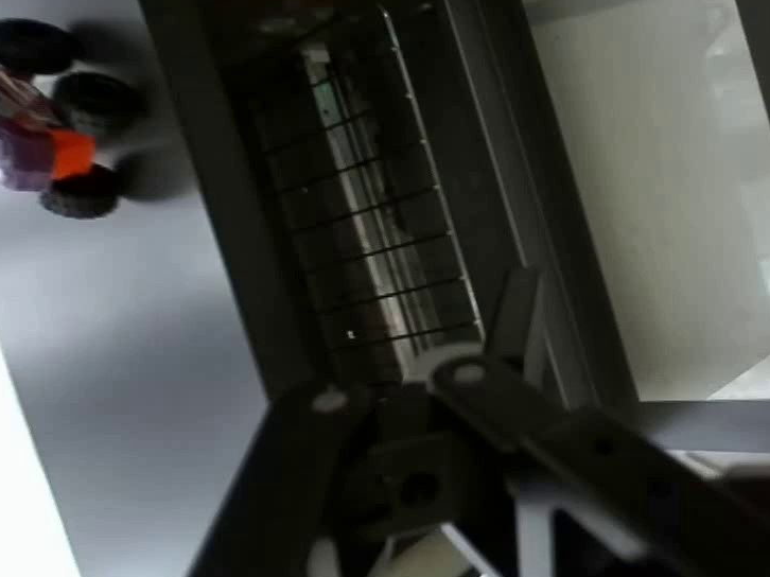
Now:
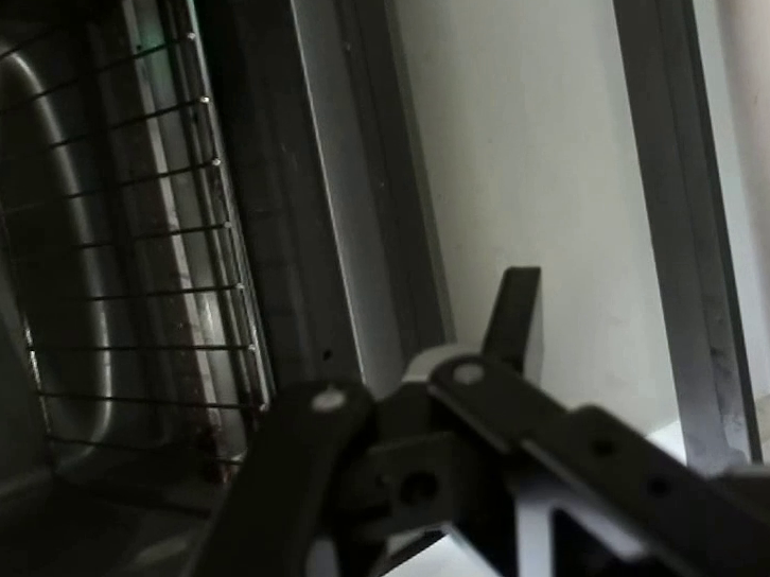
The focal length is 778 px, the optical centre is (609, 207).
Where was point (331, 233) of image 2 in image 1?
[513, 232]
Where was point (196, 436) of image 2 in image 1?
hidden
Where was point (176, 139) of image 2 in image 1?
[365, 178]
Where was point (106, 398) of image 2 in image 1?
hidden
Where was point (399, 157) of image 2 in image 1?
[556, 168]
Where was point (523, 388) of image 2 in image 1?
on the gripper
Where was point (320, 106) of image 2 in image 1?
[494, 136]
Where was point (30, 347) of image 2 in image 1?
hidden
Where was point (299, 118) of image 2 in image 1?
[476, 147]
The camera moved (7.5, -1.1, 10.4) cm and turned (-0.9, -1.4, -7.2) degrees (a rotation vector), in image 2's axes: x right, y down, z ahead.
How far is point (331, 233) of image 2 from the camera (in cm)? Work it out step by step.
Match in image 1: (513, 232)
Lens distortion: small
Without the rotation = (513, 232) rotated by (0.9, 1.4, 7.2) degrees = (531, 209)
Parallax in x = 531 - 331 = 200 px
Pixels from centre = 531 - 609 = -78 px
Depth = (focal length · move right - pixels from centre · move ahead) / parallax = (778 · 7.5 - (-78) · 10.4) / 200 = (5835 - (-811.2)) / 200 = 6646.2 / 200 = 33.2 cm
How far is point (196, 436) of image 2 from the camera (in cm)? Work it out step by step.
Match in image 1: hidden, so can't triangulate
Estimated depth ≈ 40.1 cm
